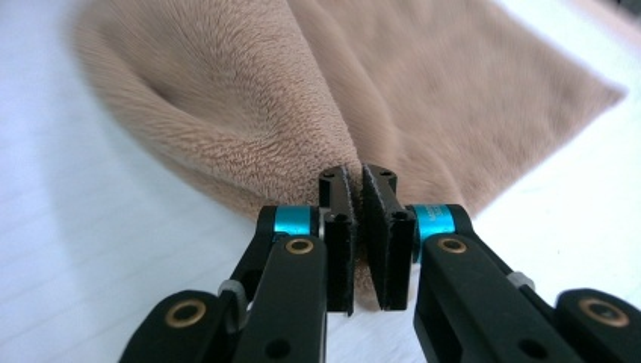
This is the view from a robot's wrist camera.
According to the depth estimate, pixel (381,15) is 26.9 centimetres from the camera.
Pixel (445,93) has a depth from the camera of 23.8 centimetres.
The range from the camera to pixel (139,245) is 17.8 centimetres.
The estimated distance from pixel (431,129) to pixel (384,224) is 16.0 centimetres.
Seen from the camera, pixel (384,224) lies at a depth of 8.2 centimetres.
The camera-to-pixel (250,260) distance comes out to 7.4 centimetres.
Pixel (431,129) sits 22.3 centimetres from the camera.
